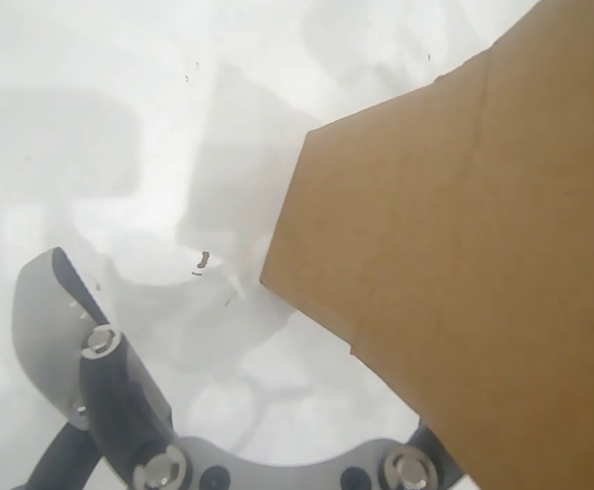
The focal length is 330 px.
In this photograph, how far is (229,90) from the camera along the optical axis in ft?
0.48

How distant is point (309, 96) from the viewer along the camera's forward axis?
0.16 metres

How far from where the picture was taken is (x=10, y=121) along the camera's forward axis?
0.12m

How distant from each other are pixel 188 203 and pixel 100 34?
2.85 inches

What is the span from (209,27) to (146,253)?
100mm

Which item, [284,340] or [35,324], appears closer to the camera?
[35,324]

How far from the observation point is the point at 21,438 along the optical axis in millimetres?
128

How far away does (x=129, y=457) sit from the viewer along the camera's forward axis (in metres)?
0.06

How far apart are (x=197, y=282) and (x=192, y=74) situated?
0.09m

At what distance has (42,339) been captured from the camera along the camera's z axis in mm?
72

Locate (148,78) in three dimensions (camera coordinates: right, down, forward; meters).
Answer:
(-0.060, -0.068, 0.133)

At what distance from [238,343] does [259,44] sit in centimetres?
14.2

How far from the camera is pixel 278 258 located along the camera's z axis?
0.15 meters

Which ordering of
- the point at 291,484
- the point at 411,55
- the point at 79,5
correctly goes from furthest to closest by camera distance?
the point at 411,55 > the point at 79,5 > the point at 291,484

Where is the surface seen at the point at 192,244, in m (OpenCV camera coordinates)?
(-0.047, 0.000, 0.150)

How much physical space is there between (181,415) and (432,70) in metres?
0.23

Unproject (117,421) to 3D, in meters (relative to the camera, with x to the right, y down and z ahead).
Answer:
(-0.036, 0.035, 0.063)

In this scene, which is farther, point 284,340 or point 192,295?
point 284,340

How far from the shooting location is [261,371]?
0.17m

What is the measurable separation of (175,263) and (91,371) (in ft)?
0.27

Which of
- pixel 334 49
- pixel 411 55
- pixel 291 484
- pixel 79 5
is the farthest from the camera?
pixel 411 55

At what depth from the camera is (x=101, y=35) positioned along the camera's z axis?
12.3 centimetres

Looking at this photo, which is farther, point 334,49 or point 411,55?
point 411,55
